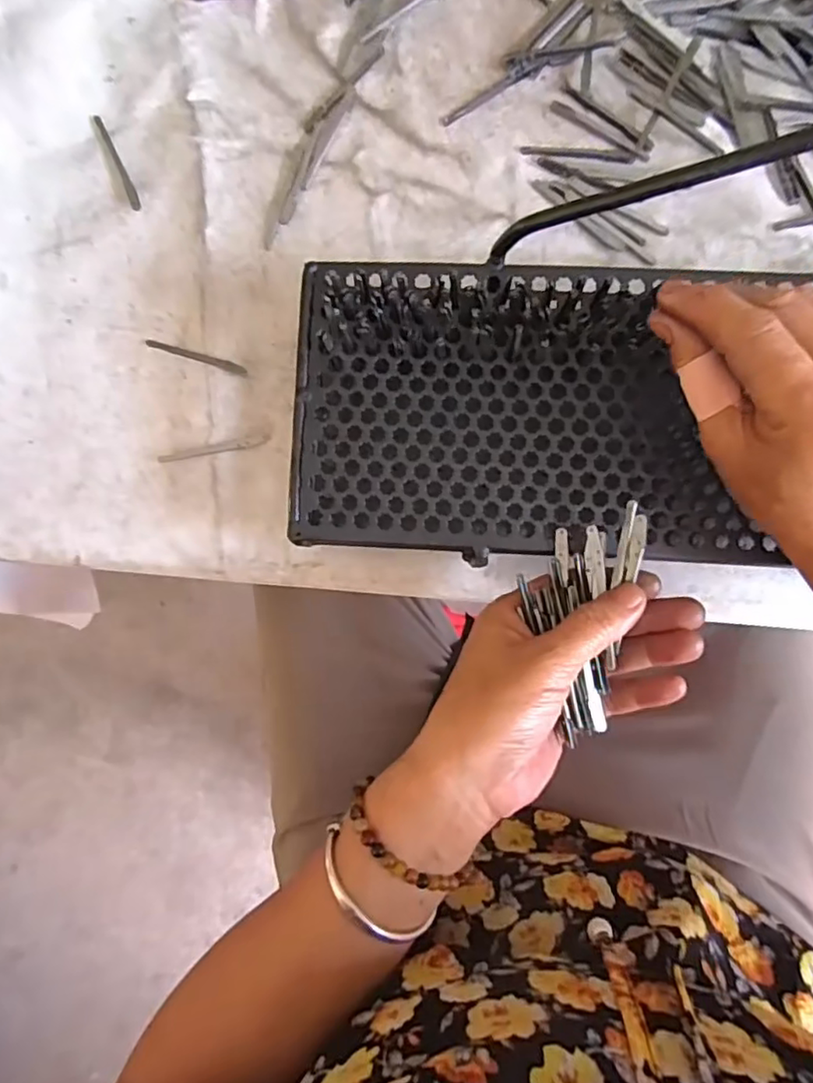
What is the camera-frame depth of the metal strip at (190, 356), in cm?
37.2
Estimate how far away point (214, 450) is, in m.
0.369
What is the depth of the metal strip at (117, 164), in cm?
38.5
